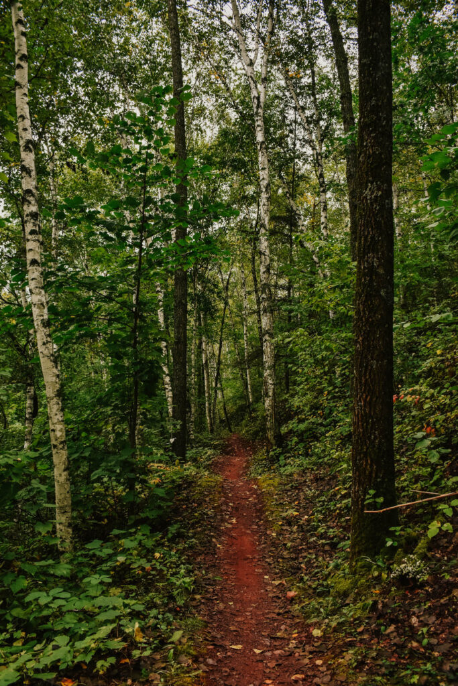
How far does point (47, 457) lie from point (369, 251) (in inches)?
205

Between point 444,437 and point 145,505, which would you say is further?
point 145,505

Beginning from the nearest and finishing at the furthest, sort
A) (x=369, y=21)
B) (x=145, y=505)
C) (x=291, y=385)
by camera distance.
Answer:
(x=369, y=21)
(x=145, y=505)
(x=291, y=385)

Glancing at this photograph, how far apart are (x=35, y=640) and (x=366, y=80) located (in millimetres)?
6524

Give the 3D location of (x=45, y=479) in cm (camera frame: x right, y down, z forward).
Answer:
(-285, 213, 538)

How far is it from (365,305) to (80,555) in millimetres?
4756

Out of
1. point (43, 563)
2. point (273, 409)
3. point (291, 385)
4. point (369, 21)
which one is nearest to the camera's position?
point (43, 563)

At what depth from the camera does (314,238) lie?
25.5ft

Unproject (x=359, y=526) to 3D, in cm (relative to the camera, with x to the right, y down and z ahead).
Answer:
(157, 221, 414)

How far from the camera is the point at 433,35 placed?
8.91 m

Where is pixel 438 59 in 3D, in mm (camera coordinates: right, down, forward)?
(5368, -7264, 8828)

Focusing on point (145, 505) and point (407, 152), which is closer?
point (145, 505)

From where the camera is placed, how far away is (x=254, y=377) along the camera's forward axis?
92.4 ft

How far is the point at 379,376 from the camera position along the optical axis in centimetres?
400

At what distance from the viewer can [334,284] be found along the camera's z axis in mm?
6816

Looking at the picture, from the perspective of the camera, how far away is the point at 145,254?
513 centimetres

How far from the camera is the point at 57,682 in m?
2.69

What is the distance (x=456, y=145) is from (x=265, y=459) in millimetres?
11028

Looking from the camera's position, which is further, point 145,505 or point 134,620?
point 145,505

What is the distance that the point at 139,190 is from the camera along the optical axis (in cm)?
527

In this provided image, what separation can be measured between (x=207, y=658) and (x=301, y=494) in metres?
4.69

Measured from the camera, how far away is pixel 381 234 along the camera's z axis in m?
4.01

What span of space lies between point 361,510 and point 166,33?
769 inches
